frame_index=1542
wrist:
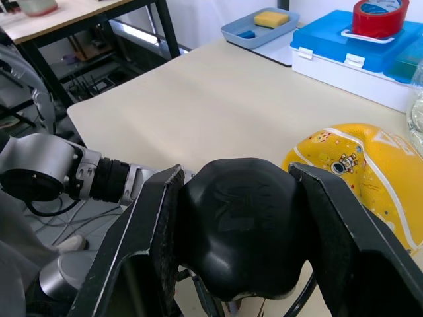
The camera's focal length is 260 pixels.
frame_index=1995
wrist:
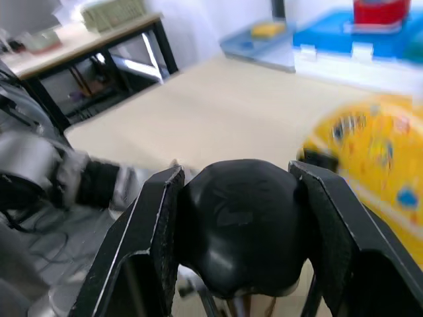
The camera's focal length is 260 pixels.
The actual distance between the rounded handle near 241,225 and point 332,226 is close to 0.023 m.
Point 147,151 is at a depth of 0.536 m.
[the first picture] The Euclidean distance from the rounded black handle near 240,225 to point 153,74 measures 0.777 m.
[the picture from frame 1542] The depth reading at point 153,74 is 0.778 m.
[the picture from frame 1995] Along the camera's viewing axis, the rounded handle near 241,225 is 0.071 m out.
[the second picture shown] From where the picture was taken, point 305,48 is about 0.560 m away.
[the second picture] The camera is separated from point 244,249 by 0.068 m.
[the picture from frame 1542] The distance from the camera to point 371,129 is 0.277 m.
